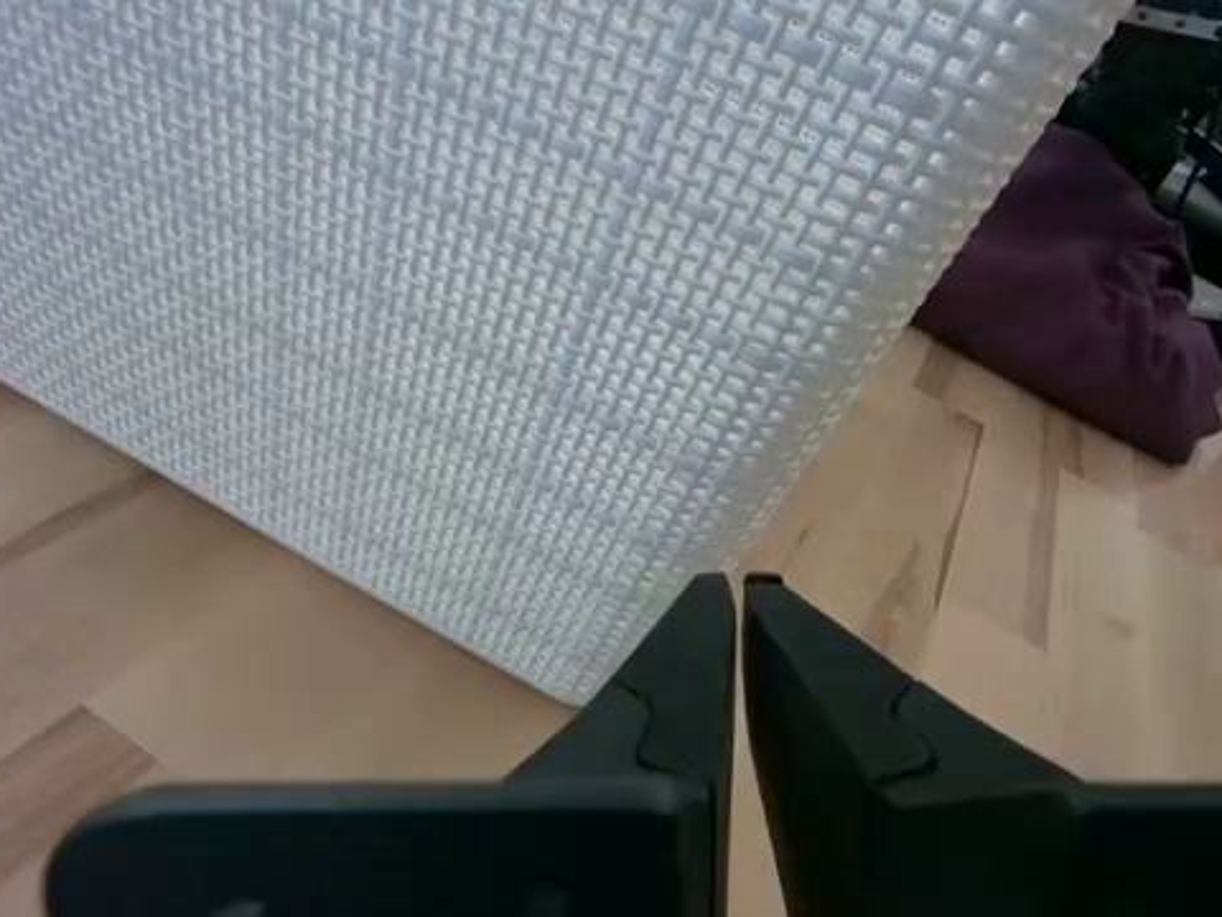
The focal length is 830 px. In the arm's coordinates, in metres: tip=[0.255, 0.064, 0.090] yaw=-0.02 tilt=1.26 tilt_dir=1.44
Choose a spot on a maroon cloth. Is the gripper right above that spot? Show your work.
Maroon cloth: pixel (1055, 301)
Where the gripper would land: (577, 888)
Error right in the image ≈ 0.238 m
Error up in the image ≈ 0.343 m
Image right, in the arm's axes = (cos(yaw), sin(yaw)) = (cos(-0.02), sin(-0.02)) = (1.000, -0.020)
Image up, in the arm's axes = (-sin(yaw), cos(yaw)) = (0.020, 1.000)
Move = error right × image right + error up × image up = 0.238 × (1.000, -0.020) + 0.343 × (0.020, 1.000) = (0.245, 0.338) m
Goal = tip + move = (0.255, 0.064) + (0.245, 0.338) = (0.500, 0.402) m
Distance to move = √(0.245² + 0.338²) = 0.417 m
Lined up (within 0.02 m)? 0.417 ≥ 0.02, so no
